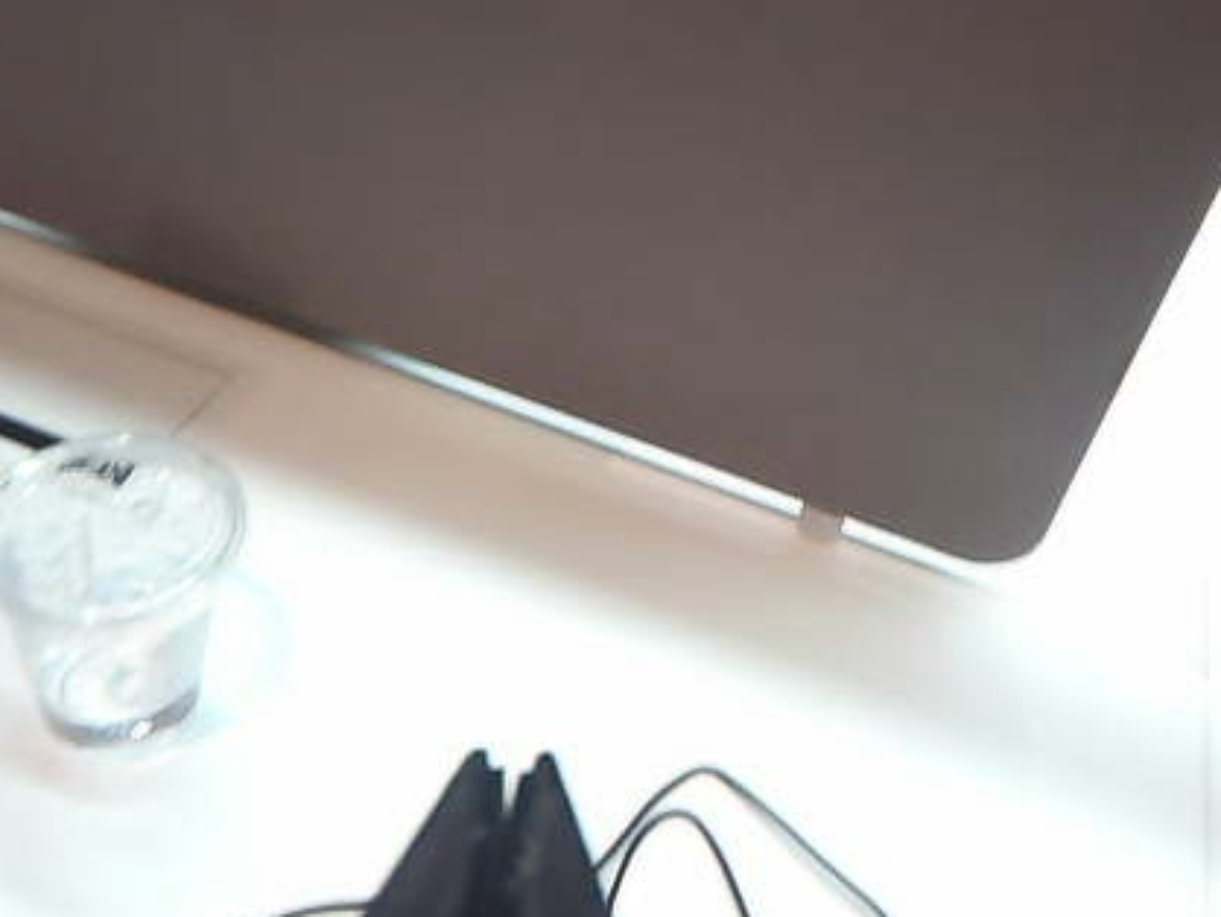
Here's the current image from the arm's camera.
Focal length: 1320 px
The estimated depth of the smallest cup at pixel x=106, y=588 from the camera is 46.4 cm.
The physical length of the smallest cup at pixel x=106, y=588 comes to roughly 11.9 cm.
